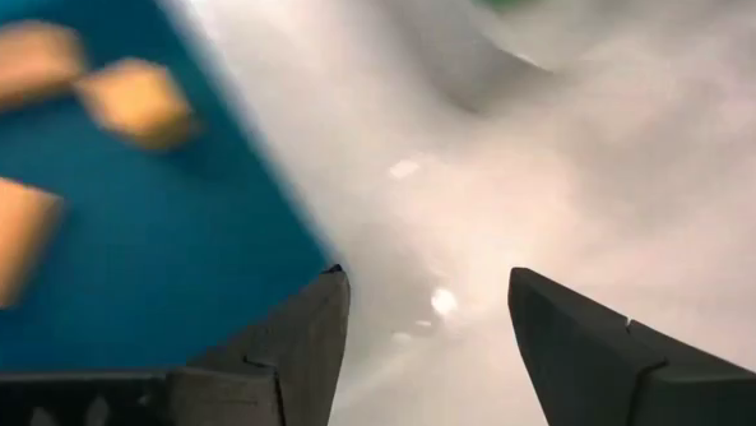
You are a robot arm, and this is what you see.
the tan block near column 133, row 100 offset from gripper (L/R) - Left: 14.8 centimetres.
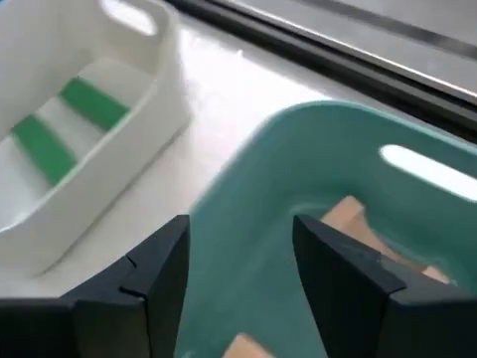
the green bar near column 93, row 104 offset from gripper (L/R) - Left: 10.9 centimetres.
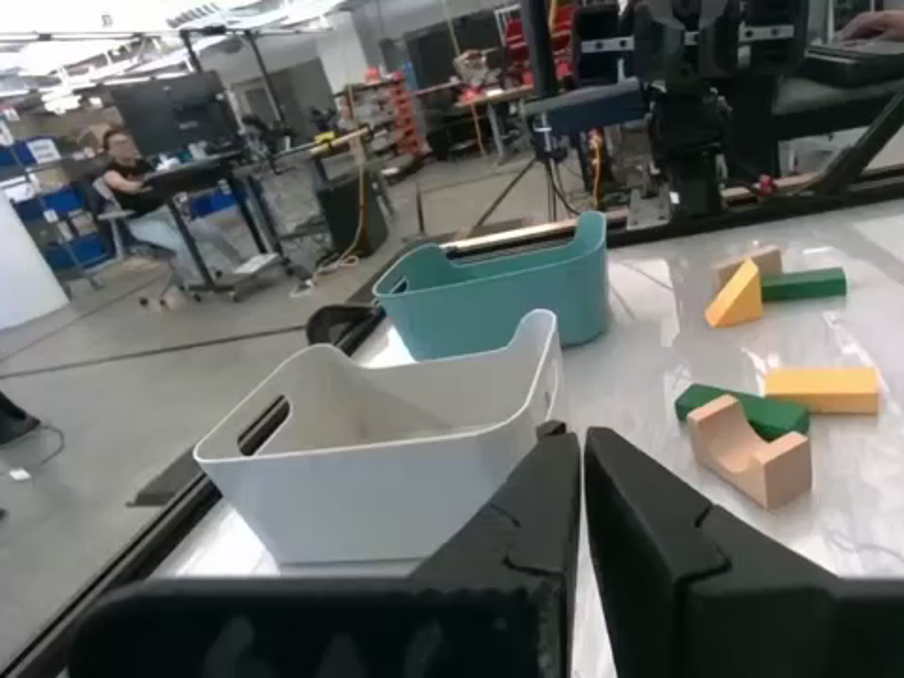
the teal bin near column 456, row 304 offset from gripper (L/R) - Left: 7.4 centimetres.
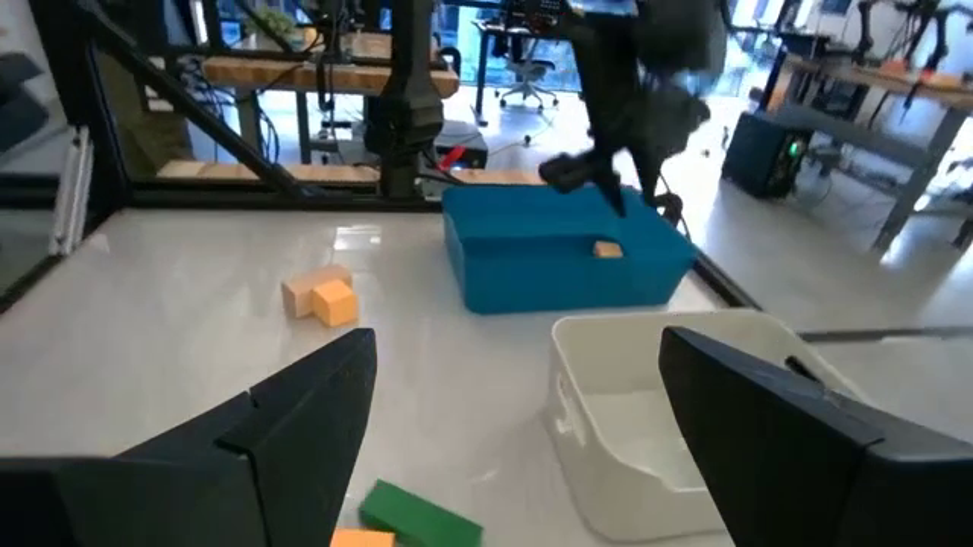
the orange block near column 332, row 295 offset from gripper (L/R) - Left: 14.8 centimetres.
